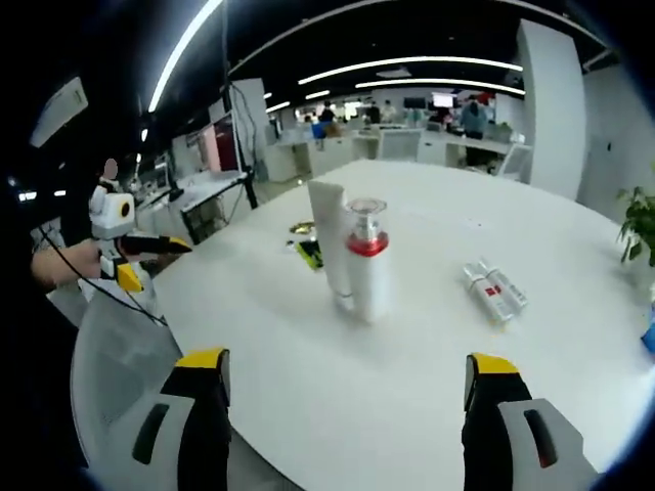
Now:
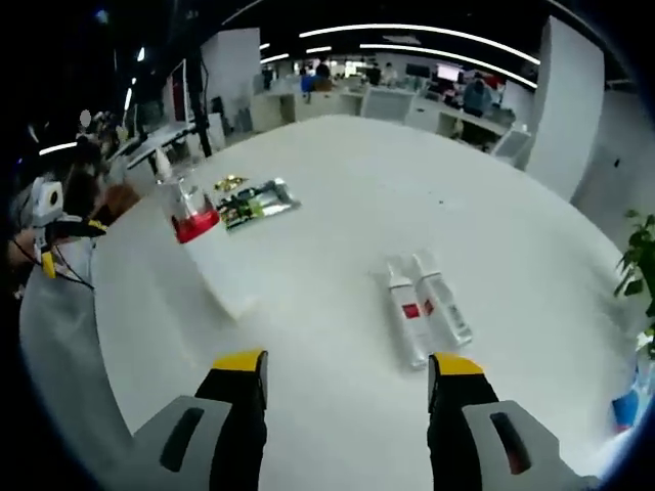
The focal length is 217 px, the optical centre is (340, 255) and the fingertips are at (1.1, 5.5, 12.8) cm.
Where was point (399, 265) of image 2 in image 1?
[472, 268]
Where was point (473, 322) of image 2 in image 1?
[526, 292]
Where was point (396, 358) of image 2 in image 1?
[488, 323]
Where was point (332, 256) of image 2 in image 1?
[423, 271]
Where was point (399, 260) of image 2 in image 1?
[470, 265]
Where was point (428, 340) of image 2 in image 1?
[503, 306]
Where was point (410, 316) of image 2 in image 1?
[490, 294]
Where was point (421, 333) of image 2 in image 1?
[499, 303]
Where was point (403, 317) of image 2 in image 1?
[487, 296]
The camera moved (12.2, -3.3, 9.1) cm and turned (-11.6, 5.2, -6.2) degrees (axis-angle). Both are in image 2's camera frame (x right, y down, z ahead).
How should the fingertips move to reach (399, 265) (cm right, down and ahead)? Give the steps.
Same point in image 1: (472, 268)
Lens distortion: too large to triangulate
Estimated depth ≈ 23.7 cm
Right of the camera ≈ 6.7 cm
Down from the camera ≈ 1.1 cm
Offset = (right, down, depth) - fingertips = (6.7, 1.1, 23.7) - (1.1, 5.5, 12.8) = (5.6, -4.4, 10.9) cm
Between the fingers? no
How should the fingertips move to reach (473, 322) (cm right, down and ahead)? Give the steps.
Same point in image 1: (526, 292)
Lens distortion: too large to triangulate
Estimated depth ≈ 20.6 cm
Right of the camera ≈ 15.2 cm
Down from the camera ≈ 7.7 cm
Offset = (right, down, depth) - fingertips = (15.2, 7.7, 20.6) - (1.1, 5.5, 12.8) = (14.1, 2.2, 7.8) cm
Between the fingers? no
